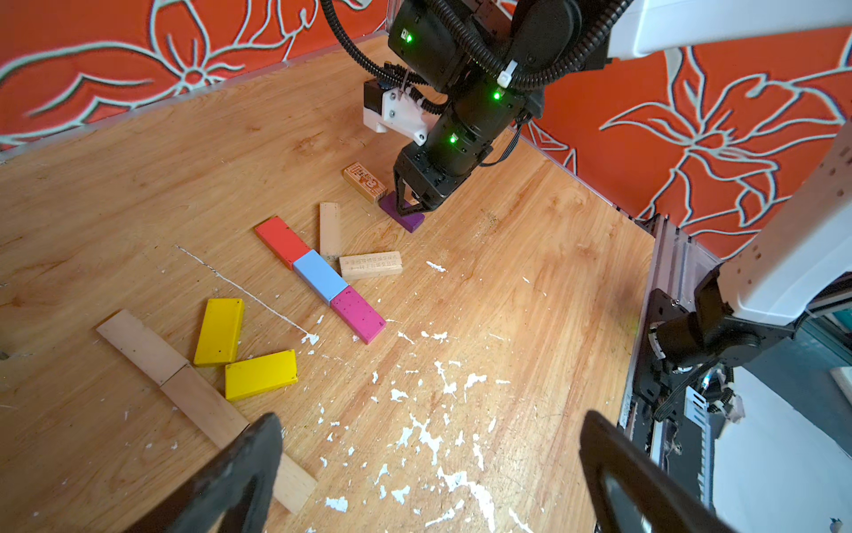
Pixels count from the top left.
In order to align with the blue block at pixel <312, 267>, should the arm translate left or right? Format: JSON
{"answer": "left"}
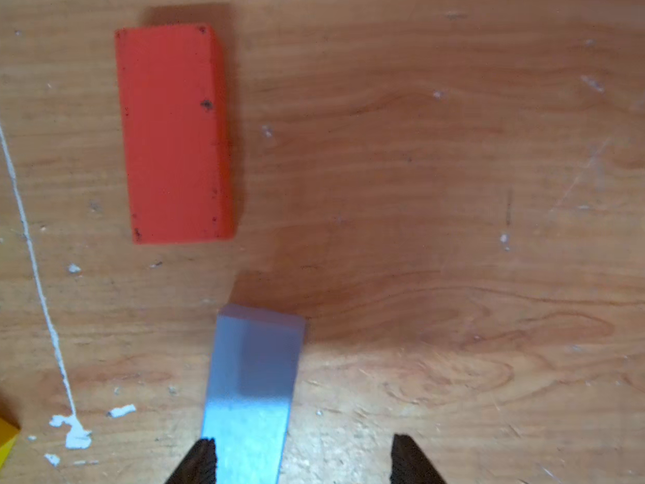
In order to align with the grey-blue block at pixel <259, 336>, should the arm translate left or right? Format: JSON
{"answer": "left"}
